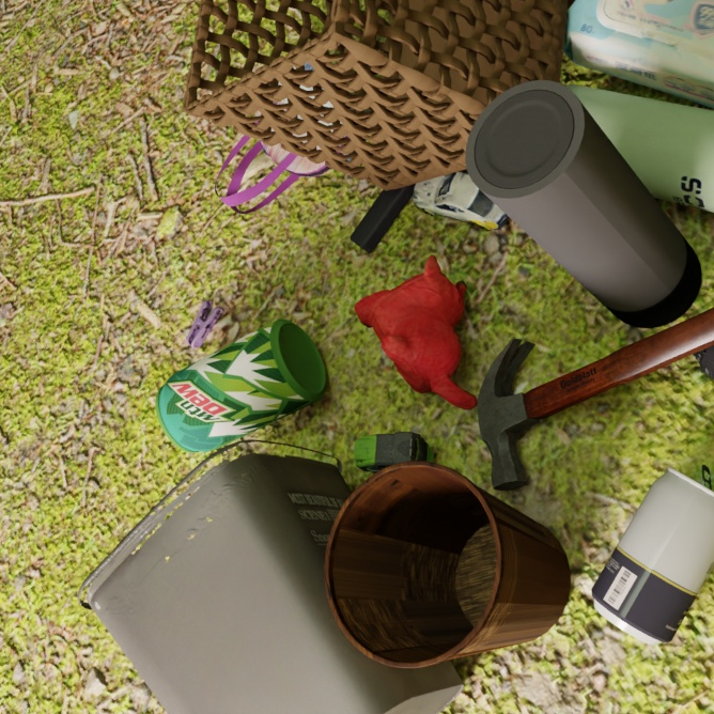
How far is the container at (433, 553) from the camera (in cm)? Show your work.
Edge pixels: (325, 565), (569, 565)
Real size across the view ≈ 17.7 cm
Size in pixels = 569 - 325 = 244 px
Focal length ≈ 980 px
Depth = focal length × real size / size in pixels = 980 × 17.7 / 244 = 71.1 cm
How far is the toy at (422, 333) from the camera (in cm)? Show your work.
Edge pixels: (385, 290), (474, 408)
Real size across the view ≈ 12.5 cm
Size in pixels = √((474 - 385)² + (408 - 290)²) = 148 px
Depth = focal length × real size / size in pixels = 980 × 12.5 / 148 = 82.8 cm
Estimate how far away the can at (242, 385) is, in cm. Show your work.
Edge pixels: (164, 427), (319, 349)
Real size across the view ≈ 16.1 cm
Size in pixels = √((319 - 164)² + (427 - 349)²) = 174 px
Depth = focal length × real size / size in pixels = 980 × 16.1 / 174 = 90.7 cm
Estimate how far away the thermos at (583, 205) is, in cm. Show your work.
Edge pixels: (489, 103), (691, 305)
Real size across the view ≈ 20.4 cm
Size in pixels = √((691 - 489)² + (305 - 103)²) = 286 px
Depth = focal length × real size / size in pixels = 980 × 20.4 / 286 = 69.9 cm
